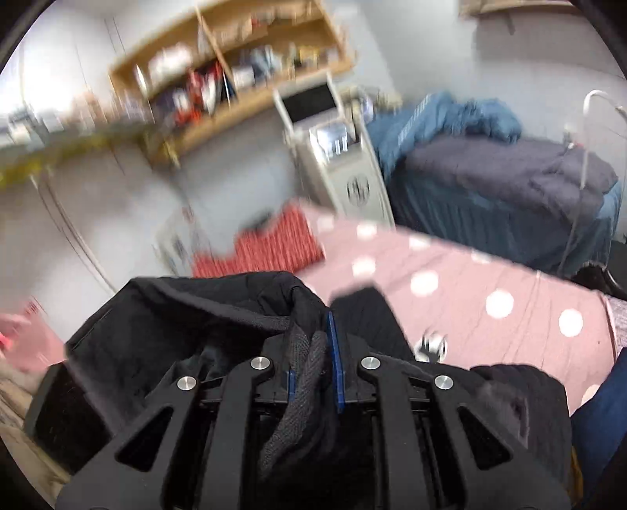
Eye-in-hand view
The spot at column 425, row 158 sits one thousand one hundred sixty-four millimetres from the camera.
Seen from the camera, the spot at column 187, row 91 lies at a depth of one thousand one hundred thirteen millimetres.
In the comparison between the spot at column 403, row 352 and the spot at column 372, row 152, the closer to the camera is the spot at column 403, row 352.
